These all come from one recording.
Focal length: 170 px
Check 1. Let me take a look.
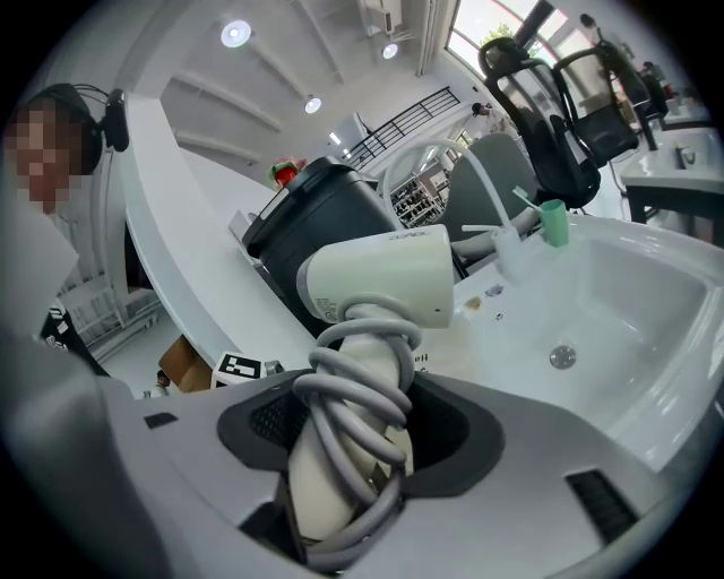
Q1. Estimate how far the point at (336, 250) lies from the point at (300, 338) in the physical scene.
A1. about 53.0 cm

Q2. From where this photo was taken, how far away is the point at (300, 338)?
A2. about 57.1 cm

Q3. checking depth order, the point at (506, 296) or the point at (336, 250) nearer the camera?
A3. the point at (336, 250)

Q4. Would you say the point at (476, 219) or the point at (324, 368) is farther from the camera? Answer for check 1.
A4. the point at (476, 219)

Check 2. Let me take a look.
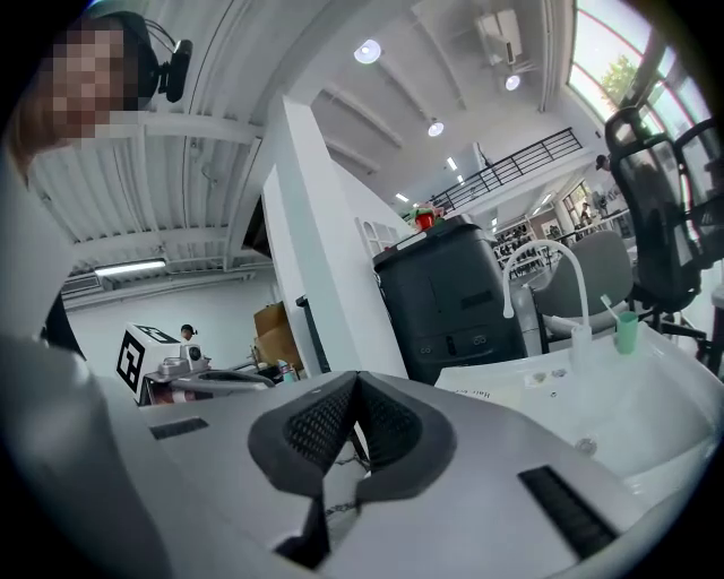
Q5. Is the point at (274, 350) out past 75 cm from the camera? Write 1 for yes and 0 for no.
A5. 1

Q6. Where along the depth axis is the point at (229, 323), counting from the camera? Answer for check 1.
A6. about 39.0 cm

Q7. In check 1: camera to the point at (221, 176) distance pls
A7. about 194.5 cm

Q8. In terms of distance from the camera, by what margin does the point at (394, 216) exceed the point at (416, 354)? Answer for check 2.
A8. about 276.7 cm

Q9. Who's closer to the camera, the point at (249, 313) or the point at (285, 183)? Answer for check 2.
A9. the point at (285, 183)

